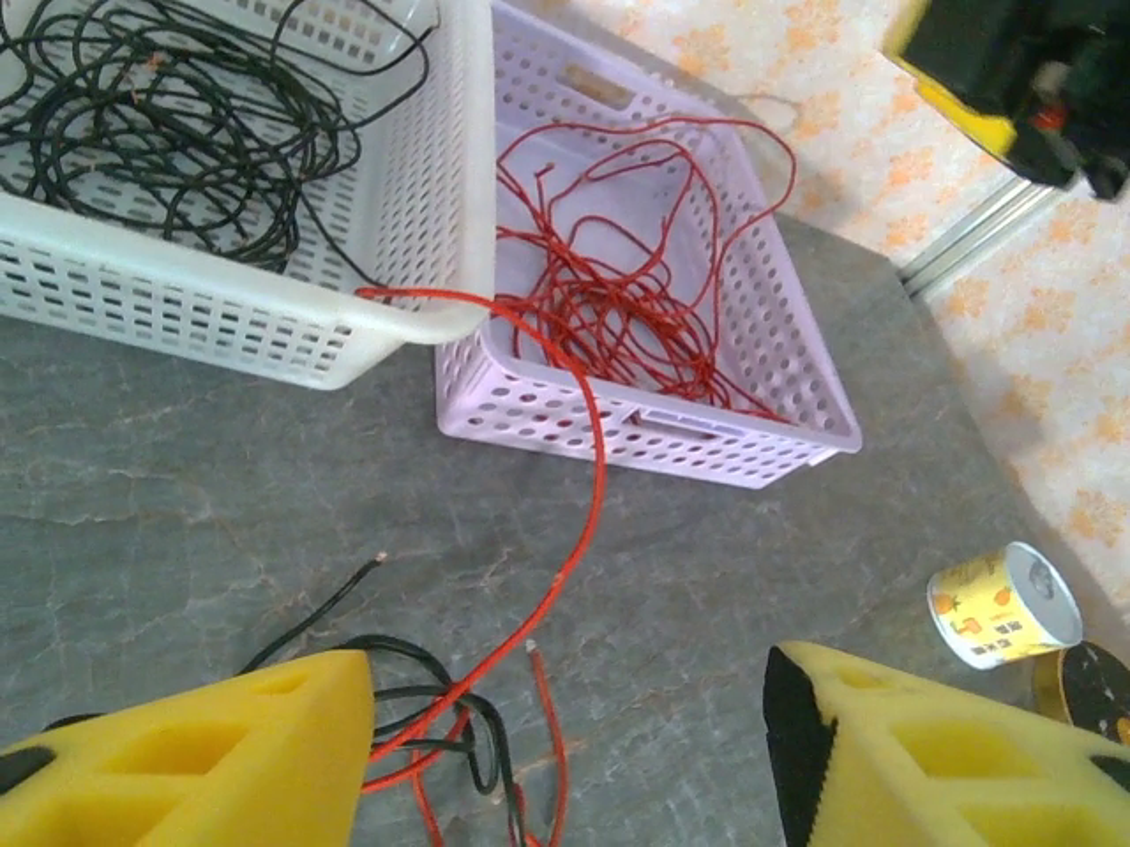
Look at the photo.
Operator: How far off is the small can near (1003, 604) from whoever took this picture? Measure in metres. Tell me briefly.
Robot: Roughly 0.46 m from the viewpoint.
Operator: What gripper opening do I need for the small can near (1003, 604)? Measure in metres. Tell me briefly.
Robot: Looks like 0.10 m.
